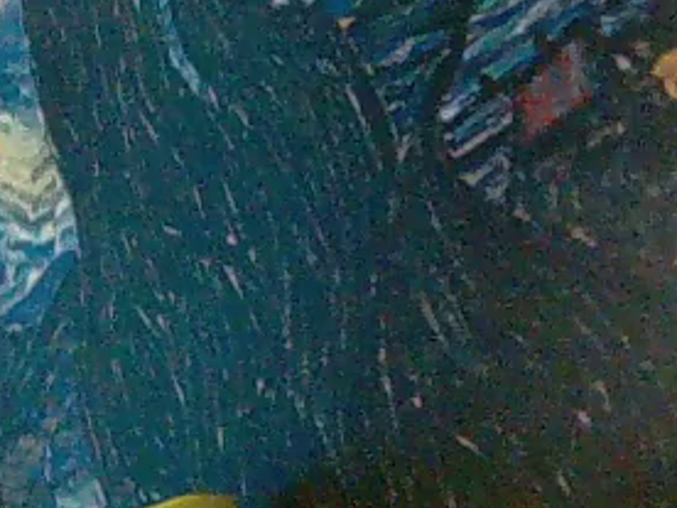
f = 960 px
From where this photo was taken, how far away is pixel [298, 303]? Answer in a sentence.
In this image, the depth of pixel [298, 303] is roughly 89 mm.
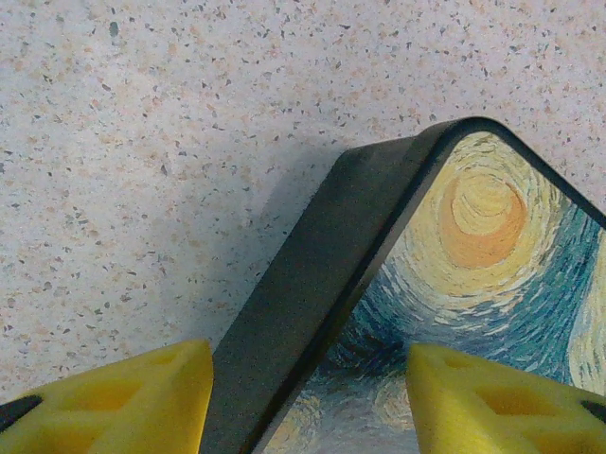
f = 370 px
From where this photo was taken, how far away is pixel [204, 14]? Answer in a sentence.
In this image, the depth of pixel [204, 14] is roughly 150 mm.
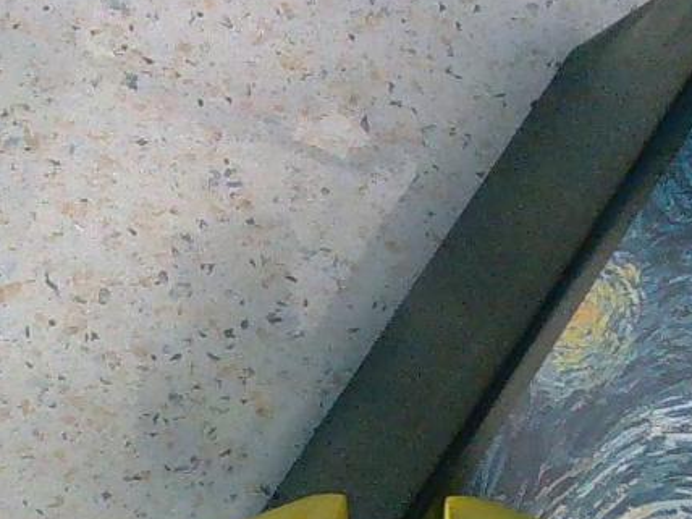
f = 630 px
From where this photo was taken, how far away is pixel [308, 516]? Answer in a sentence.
In this image, the depth of pixel [308, 516] is roughly 80 mm.
